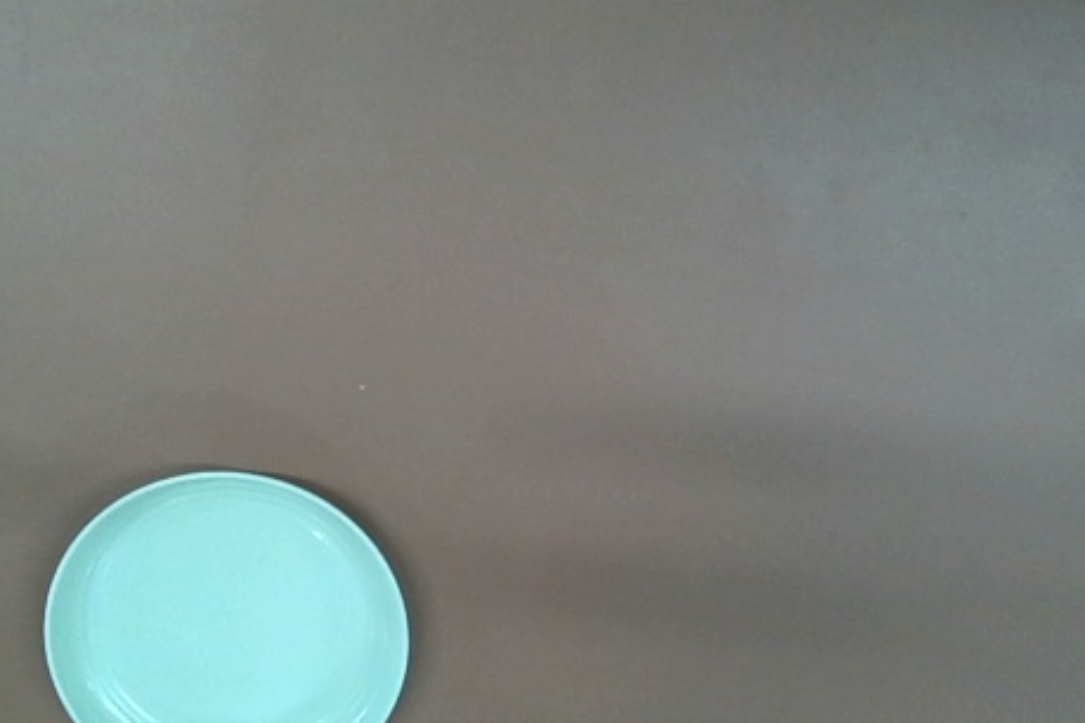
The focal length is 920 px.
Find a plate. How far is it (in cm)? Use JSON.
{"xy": [228, 634], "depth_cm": 52.3}
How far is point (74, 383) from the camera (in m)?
0.487
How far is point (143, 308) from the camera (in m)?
0.478
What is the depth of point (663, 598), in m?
0.524
